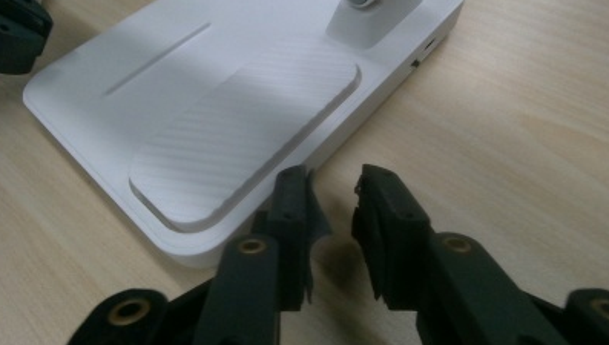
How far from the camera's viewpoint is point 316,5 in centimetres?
15.2

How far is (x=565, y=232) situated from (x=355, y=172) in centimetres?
7.4

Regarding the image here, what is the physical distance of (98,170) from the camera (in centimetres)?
11.3

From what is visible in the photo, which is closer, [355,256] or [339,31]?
[355,256]

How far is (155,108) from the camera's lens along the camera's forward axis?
126 millimetres

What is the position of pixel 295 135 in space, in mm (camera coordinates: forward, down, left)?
(110, -12, 3)

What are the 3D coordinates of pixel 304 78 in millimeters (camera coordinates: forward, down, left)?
(122, -34, 0)

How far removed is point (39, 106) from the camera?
131mm

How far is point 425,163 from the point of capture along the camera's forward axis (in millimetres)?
129

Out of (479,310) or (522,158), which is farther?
(522,158)

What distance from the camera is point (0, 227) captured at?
122mm

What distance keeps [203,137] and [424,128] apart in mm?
87

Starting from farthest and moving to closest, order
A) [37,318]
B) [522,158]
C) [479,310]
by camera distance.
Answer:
[522,158]
[37,318]
[479,310]

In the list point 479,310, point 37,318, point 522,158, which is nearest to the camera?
point 479,310

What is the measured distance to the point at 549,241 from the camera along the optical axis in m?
0.112

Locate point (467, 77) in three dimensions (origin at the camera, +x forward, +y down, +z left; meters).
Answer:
(0.149, -0.043, -0.073)

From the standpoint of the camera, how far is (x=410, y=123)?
0.138 meters

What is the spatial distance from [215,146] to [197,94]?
3.2 centimetres

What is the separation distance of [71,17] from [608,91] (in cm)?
26.7

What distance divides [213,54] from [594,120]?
0.522ft

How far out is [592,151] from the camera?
0.129 m

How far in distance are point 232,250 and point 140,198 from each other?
0.177 feet
